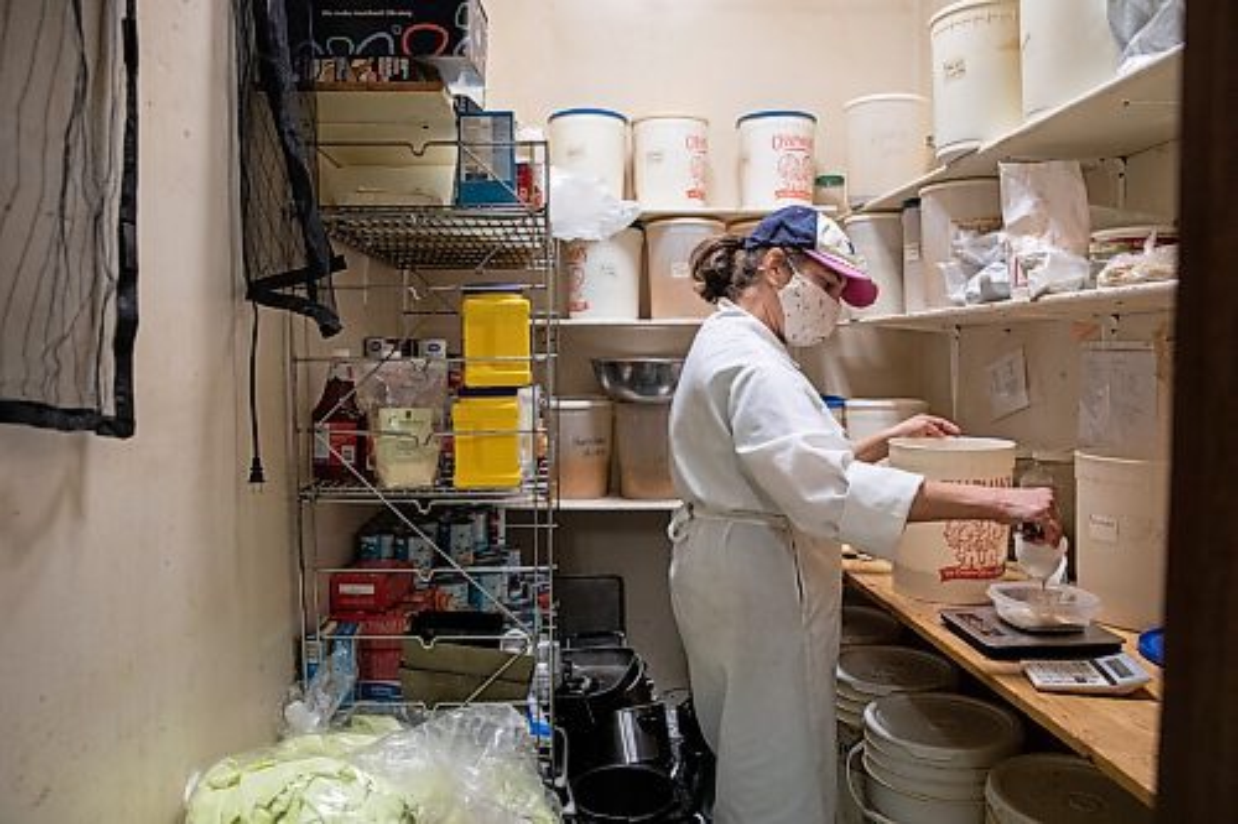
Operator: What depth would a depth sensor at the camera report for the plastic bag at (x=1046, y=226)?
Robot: about 254 centimetres
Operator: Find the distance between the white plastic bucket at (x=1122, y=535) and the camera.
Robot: about 240 centimetres
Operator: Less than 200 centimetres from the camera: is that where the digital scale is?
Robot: no
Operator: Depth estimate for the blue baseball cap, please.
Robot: about 272 centimetres
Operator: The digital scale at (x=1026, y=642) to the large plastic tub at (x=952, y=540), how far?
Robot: about 37 centimetres
